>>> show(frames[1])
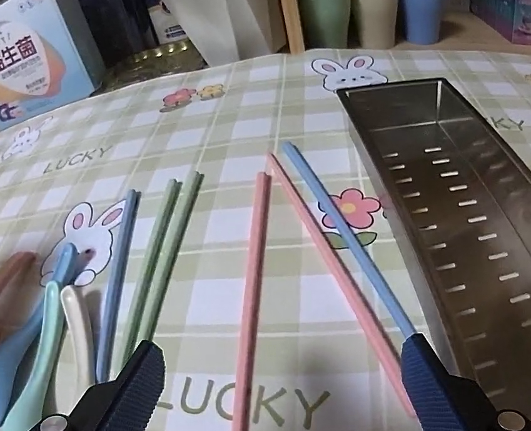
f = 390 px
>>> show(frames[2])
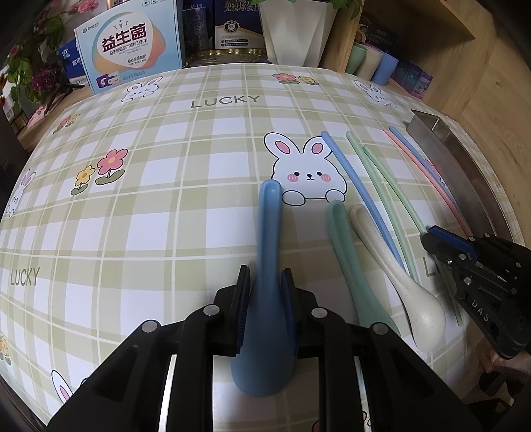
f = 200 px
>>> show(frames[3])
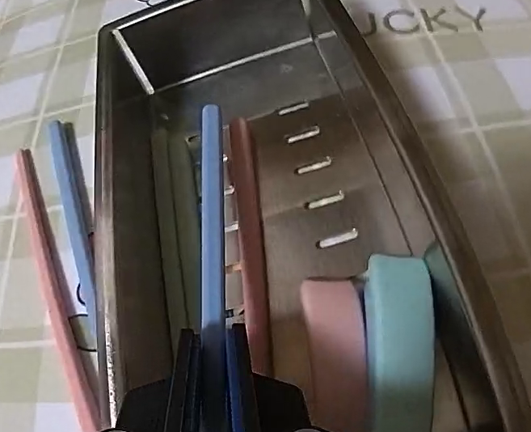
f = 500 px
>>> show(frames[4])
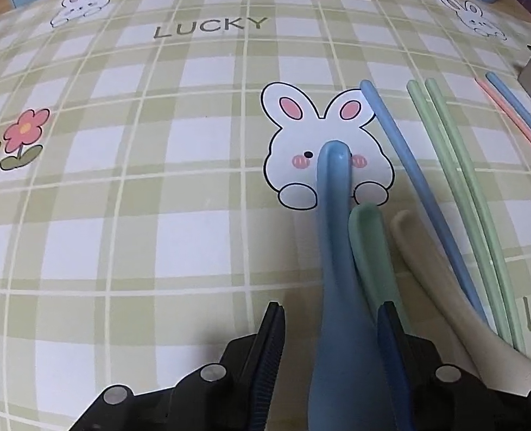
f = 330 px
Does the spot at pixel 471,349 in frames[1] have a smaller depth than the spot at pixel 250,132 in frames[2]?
yes

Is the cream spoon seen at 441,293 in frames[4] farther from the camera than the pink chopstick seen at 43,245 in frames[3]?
no

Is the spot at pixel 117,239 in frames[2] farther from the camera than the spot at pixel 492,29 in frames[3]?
no

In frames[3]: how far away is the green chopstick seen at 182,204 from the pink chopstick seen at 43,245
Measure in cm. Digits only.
6.1

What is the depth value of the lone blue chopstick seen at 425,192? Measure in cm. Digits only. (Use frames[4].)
16.5

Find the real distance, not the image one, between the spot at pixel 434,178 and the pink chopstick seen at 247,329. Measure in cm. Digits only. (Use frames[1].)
16.7

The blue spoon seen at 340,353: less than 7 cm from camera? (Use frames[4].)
no

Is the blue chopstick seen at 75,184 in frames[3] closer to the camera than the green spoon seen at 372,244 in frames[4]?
no

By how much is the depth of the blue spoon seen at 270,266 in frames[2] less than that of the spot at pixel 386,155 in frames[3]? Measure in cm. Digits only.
2.4

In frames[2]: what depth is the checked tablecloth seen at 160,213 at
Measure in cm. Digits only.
14.8

